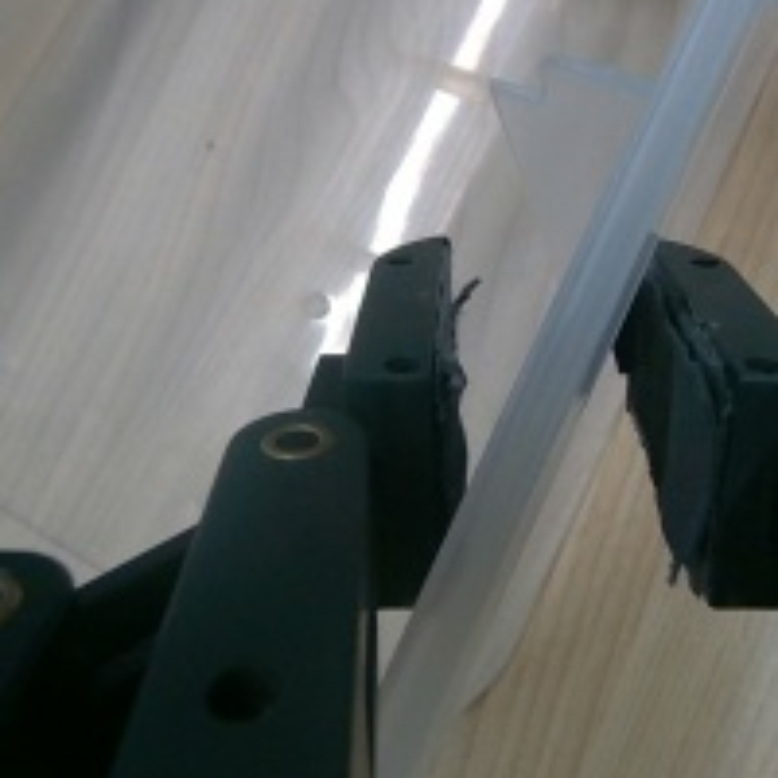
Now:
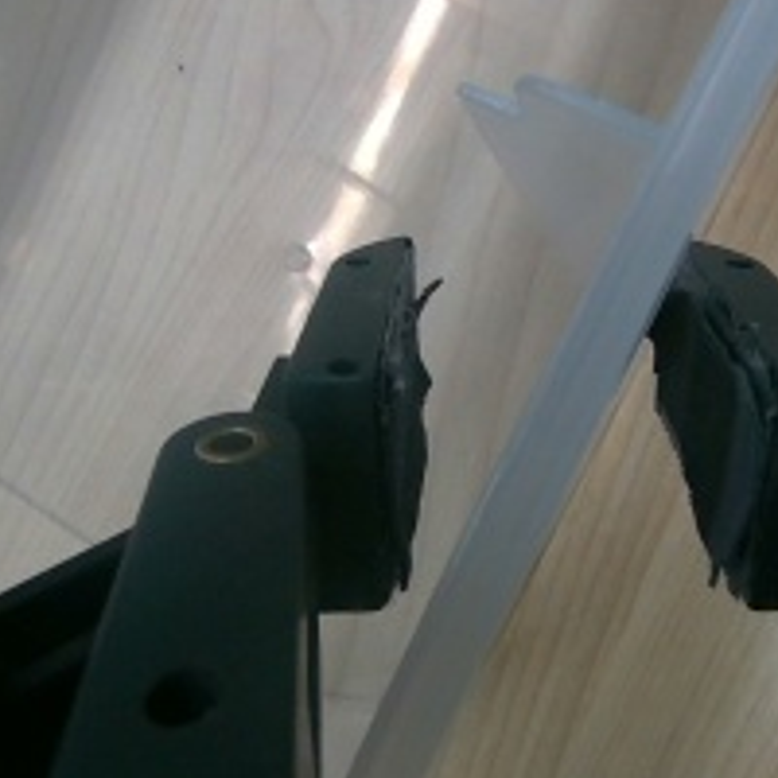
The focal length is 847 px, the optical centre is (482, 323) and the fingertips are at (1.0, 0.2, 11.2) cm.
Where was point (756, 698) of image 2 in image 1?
[763, 699]
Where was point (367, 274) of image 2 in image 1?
[411, 273]
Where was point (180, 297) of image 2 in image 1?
[212, 344]
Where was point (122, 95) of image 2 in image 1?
[160, 168]
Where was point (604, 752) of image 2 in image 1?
[620, 762]
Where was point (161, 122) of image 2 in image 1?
[196, 190]
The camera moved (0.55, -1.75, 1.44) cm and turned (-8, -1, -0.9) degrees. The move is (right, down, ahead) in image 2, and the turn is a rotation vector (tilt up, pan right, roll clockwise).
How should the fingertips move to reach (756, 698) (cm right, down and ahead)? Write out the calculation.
In image 1: (763, 699)
Lens distortion: small
With the camera's turn undone = (763, 699) rotated by (8, 1, 0.9) degrees = (760, 571)
Shift in y = 571 - 698 = -127 px
Pixels from centre = 571 - 323 = 248 px
Depth = (focal length * move down - pixels from centre * move ahead) / shift = (847 * (-1.75) - 248 * 1.44) / (-127) = (-1482.25 - 357.12) / (-127) = -1839.37 / (-127) = 14.5 cm
Right of the camera = (x - centre x) * depth / focal length = (756 - 482) * 14.5 / 847 = 4.7 cm
Down from the camera = (y - centre y) * depth / focal length = (698 - 323) * 14.5 / 847 = 6.4 cm
Offset = (right, down, depth) - fingertips = (4.7, 6.4, 14.5) - (1.0, 0.2, 11.2) = (3.7, 6.2, 3.3) cm
If I closed now, would that point be between the fingertips? no
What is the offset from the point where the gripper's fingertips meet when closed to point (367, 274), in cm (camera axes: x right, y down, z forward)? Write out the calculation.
In image 1: (411, 273)
Lens distortion: small
With the camera's turn undone = (411, 273) rotated by (8, 1, 0.9) degrees = (426, 152)
Shift in y = 152 - 274 = -122 px
Pixels from centre = 152 - 323 = -171 px
Depth = (focal length * move down - pixels from centre * move ahead) / shift = (847 * (-1.75) - (-171) * 1.44) / (-122) = (-1482.25 - (-246.24)) / (-122) = -1236.01 / (-122) = 10.1 cm
Right of the camera = (x - centre x) * depth / focal length = (367 - 482) * 10.1 / 847 = -1.4 cm
Down from the camera = (y - centre y) * depth / focal length = (274 - 323) * 10.1 / 847 = -0.6 cm
Offset = (right, down, depth) - fingertips = (-1.4, -0.6, 10.1) - (1.0, 0.2, 11.2) = (-2.4, -0.8, -1.1) cm
If I closed now, would that point be between the fingertips? maybe
